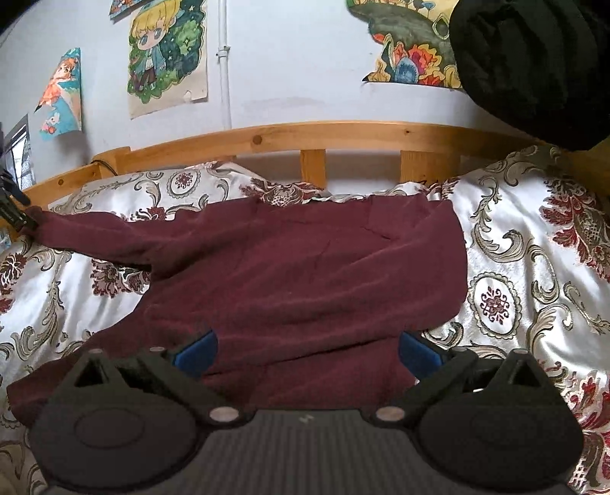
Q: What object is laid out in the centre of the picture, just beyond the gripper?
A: A maroon long-sleeved garment
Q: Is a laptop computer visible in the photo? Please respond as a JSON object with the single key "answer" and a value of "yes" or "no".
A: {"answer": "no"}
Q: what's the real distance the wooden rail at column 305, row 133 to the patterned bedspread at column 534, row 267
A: 17.3 inches
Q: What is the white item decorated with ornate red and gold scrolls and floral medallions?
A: It is a patterned fabric cover, such as a bedspread.
